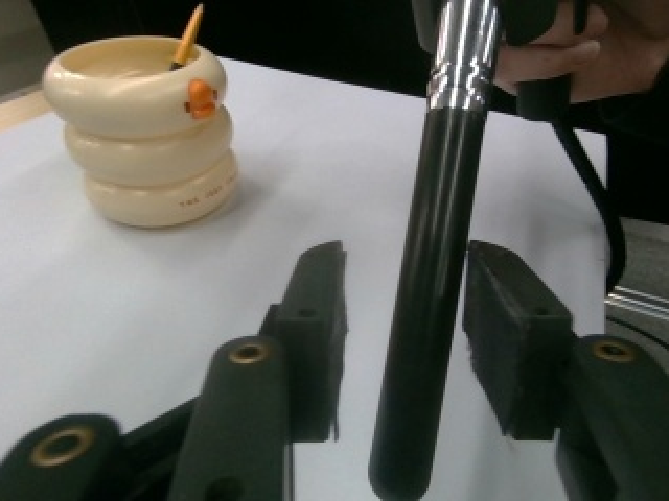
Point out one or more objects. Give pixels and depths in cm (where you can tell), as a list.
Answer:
- black handle (431, 261): 9.0 cm
- thin orange-tipped stick (189, 26)

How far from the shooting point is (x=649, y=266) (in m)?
1.306

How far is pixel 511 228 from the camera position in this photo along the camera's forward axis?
32.0 centimetres

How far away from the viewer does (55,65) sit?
0.265 meters

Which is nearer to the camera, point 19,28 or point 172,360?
point 172,360

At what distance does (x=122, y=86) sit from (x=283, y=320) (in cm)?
22.6

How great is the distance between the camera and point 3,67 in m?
1.424

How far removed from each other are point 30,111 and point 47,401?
0.378 m

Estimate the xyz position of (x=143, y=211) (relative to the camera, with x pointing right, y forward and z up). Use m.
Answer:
(-0.121, 0.296, 0.025)

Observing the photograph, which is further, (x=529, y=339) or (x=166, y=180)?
(x=166, y=180)

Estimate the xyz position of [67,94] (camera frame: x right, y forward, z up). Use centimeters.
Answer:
(-14.5, 25.4, 8.5)

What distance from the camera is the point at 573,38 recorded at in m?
0.171

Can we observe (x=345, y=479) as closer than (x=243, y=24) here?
Yes

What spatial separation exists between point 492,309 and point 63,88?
0.266m

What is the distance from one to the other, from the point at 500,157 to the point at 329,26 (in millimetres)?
706

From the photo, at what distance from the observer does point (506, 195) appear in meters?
0.353

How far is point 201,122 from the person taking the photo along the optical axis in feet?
0.915

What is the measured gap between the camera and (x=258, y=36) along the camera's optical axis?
1077mm
